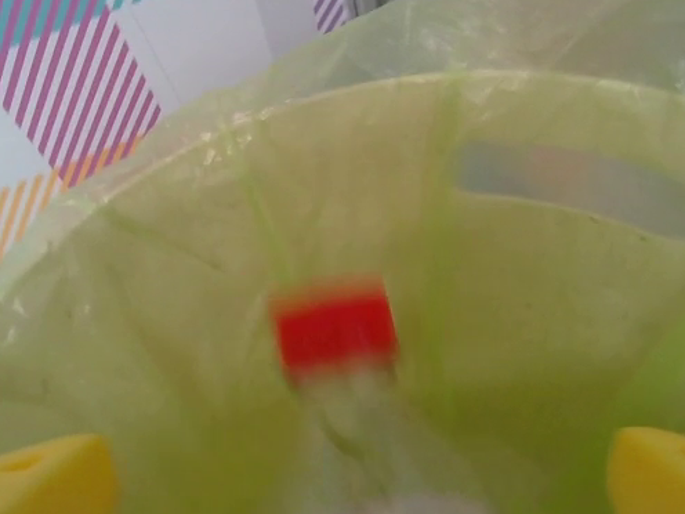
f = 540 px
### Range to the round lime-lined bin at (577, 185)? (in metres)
About 0.187 m.

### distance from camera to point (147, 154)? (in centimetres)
About 17.3 cm.

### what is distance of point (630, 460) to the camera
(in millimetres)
About 86 mm.

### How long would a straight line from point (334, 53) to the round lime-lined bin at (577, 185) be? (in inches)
About 3.7 in.

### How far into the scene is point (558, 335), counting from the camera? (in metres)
About 0.244 m.

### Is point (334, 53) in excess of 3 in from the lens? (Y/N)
Y.

